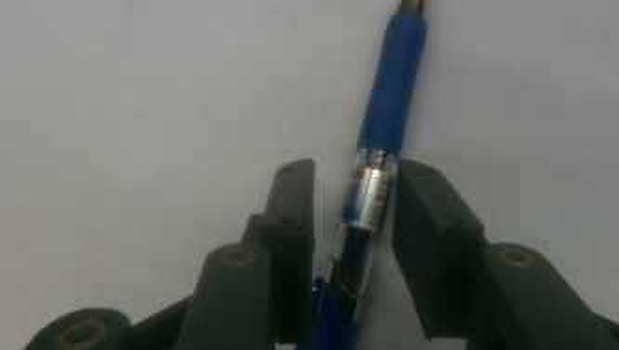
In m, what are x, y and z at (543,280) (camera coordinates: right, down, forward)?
(0.036, 0.016, 0.061)

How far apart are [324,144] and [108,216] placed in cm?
7.2

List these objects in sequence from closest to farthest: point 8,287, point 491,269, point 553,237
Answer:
point 491,269
point 553,237
point 8,287

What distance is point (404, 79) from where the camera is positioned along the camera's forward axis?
0.11m

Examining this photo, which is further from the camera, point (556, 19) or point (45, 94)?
point (45, 94)

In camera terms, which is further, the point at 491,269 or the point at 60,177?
the point at 60,177

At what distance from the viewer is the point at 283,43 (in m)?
0.13

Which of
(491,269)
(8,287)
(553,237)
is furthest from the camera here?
(8,287)

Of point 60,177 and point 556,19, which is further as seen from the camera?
point 60,177

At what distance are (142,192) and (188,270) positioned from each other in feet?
0.10

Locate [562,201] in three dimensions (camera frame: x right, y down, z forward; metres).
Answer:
(0.067, 0.007, 0.105)

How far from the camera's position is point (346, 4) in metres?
0.12

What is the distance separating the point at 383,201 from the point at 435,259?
1.46 inches

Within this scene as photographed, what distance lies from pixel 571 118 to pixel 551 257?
38 millimetres

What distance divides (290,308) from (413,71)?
0.235 feet

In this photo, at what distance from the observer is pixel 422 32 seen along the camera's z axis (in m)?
0.11

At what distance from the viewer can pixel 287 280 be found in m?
0.07

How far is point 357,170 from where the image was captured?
0.11 metres

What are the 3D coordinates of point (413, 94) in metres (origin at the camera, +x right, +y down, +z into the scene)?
(0.031, -0.024, 0.117)

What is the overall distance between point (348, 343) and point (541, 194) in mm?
64

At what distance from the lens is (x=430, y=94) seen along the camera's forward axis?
0.380 feet

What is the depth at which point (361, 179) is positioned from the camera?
0.345ft

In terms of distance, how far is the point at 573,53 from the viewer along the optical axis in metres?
0.11
